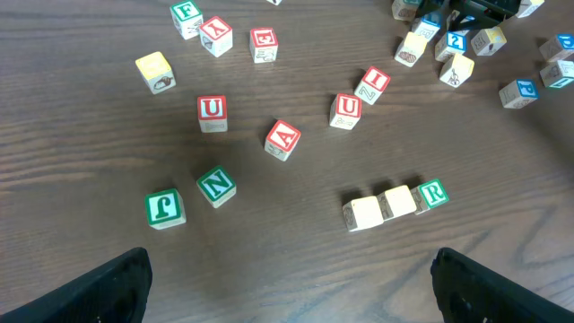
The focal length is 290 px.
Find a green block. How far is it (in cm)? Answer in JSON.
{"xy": [218, 187], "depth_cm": 28.8}
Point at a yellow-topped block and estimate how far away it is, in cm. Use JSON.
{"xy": [152, 64], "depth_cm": 32.4}
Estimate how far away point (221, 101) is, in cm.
31.9
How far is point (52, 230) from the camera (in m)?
0.276
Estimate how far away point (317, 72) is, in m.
0.395
